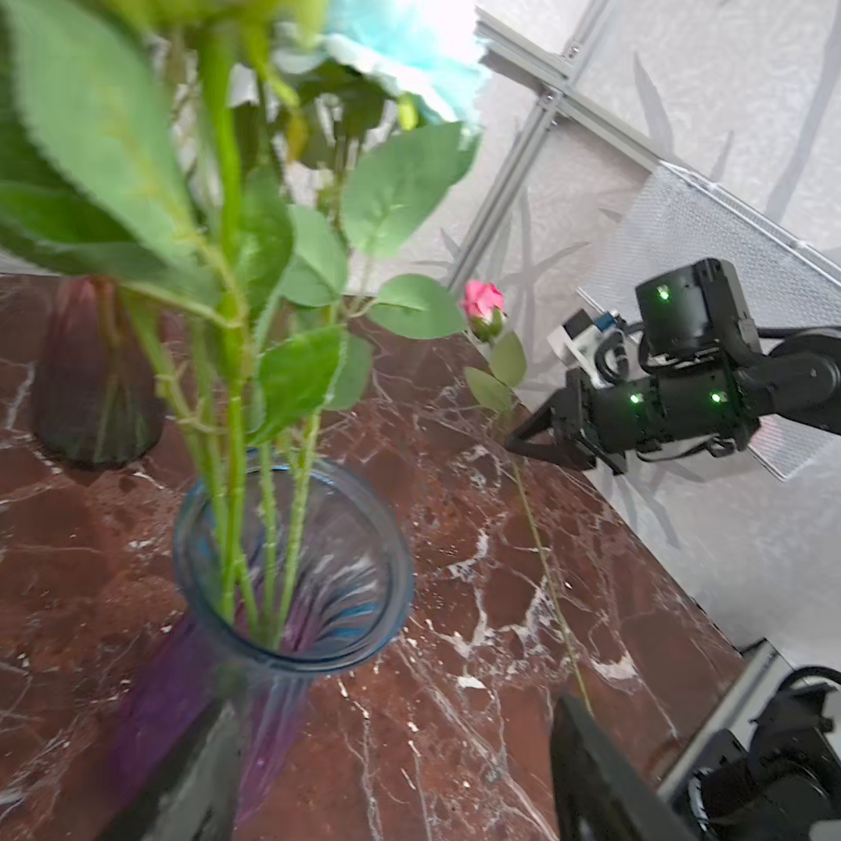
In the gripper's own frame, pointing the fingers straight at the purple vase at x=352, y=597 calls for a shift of 17 millimetres to the left and 85 millimetres down.
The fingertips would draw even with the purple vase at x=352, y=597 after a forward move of 122 millimetres.
